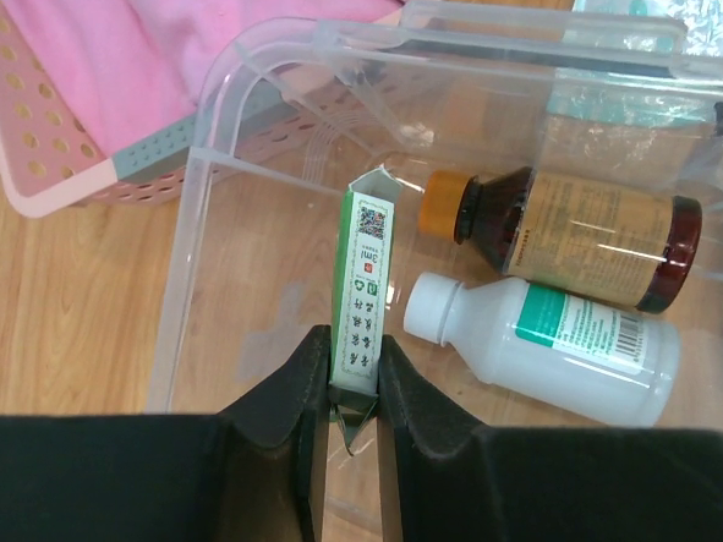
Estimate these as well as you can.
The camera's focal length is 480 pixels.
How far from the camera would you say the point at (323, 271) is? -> 25.5 cm
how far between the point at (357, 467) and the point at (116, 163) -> 18.7 cm
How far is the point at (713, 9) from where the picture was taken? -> 19.4 cm
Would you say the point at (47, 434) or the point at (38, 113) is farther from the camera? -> the point at (38, 113)
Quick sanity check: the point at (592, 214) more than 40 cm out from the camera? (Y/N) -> N
